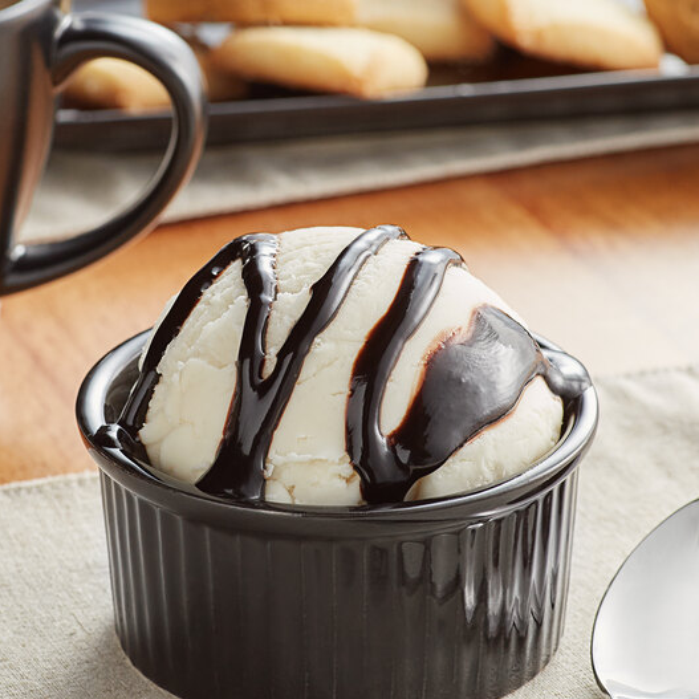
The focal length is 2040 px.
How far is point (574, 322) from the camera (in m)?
0.480
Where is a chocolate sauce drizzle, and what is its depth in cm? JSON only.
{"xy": [431, 413], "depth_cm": 32.0}
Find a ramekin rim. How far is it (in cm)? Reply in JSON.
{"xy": [334, 512], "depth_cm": 31.1}
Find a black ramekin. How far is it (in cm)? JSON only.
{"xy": [336, 584], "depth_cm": 32.0}
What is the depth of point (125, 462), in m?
0.326
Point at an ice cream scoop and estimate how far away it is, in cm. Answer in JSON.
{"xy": [345, 373], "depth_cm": 32.2}
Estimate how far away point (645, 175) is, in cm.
56.6
